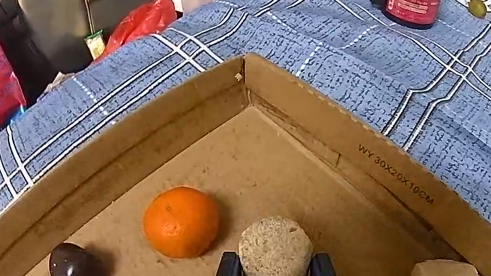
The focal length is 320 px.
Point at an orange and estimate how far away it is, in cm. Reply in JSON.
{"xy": [181, 222], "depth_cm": 12.3}
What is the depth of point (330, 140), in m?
0.153
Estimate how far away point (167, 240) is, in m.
0.123
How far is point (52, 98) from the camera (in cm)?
19.5
